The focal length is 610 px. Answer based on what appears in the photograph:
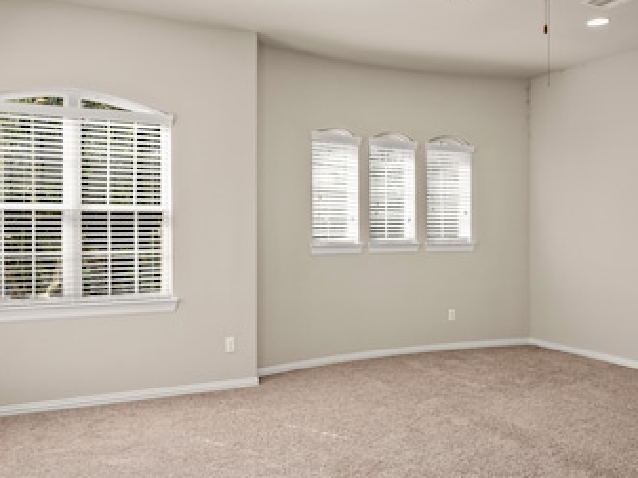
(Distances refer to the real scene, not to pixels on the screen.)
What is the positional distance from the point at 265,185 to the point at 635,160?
11.3ft

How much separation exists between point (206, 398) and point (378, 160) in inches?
117

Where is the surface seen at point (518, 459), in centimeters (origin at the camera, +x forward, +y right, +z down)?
(356, 112, 124)

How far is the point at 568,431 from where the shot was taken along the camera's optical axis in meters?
4.07

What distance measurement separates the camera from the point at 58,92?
421 centimetres

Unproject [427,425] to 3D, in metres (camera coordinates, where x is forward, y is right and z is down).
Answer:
(4.14, 0.71, 1.24)

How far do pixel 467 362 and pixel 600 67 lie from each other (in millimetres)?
3177

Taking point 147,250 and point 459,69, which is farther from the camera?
point 459,69

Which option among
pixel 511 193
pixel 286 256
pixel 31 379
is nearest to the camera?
pixel 31 379

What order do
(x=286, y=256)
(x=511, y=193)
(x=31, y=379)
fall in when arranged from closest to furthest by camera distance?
(x=31, y=379)
(x=286, y=256)
(x=511, y=193)

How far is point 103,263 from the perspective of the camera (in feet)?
14.5

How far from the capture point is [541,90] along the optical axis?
6851 millimetres

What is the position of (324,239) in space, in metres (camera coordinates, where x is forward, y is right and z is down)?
(5.93, 0.04, 0.00)

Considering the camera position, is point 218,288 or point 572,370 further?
point 572,370

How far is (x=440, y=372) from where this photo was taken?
5625mm

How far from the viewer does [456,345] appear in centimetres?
670

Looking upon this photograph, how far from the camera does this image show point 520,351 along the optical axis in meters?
6.60

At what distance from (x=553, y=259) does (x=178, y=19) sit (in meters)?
4.61

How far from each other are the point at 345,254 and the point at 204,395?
2020 millimetres

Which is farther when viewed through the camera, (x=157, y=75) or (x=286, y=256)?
(x=286, y=256)

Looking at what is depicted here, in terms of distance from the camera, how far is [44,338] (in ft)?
13.8

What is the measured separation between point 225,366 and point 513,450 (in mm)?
2278

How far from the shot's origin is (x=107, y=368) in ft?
14.6
